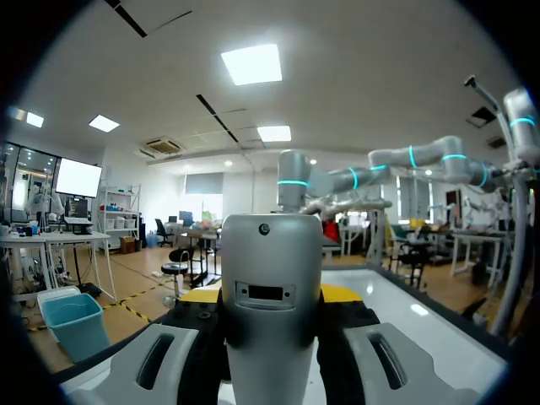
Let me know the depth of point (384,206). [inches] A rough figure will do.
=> The range from the camera to point (384,206) is 73 inches.
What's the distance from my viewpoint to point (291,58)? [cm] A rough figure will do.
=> Point (291,58) has a depth from the camera of 142 centimeters.
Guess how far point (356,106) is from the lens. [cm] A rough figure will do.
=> The depth of point (356,106) is 217 centimeters.
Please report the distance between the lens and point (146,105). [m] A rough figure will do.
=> Point (146,105) is at a depth of 1.84 meters.
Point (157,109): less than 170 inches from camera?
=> yep
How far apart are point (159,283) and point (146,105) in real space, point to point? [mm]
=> A straight line from point (159,283) to point (146,105) would be 2648 millimeters long.
